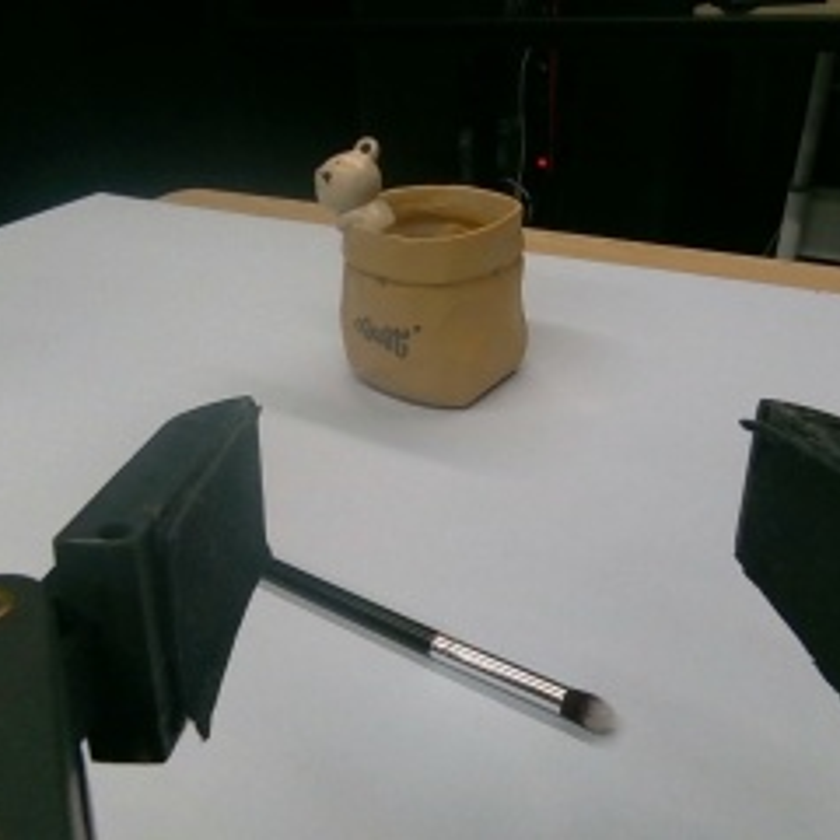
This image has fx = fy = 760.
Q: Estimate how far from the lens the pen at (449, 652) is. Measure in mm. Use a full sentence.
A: From the viewpoint of this photo, the pen at (449, 652) is 217 mm away.
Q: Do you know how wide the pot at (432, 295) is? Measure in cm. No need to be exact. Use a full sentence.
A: The width across the pot at (432, 295) works out to 7 cm.
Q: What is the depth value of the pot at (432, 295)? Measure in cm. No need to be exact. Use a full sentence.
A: The pot at (432, 295) lies at roughly 30 cm from the camera.
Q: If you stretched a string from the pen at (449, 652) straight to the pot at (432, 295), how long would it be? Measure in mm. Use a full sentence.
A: Taking depth into account, the pen at (449, 652) and the pot at (432, 295) are 143 mm apart.
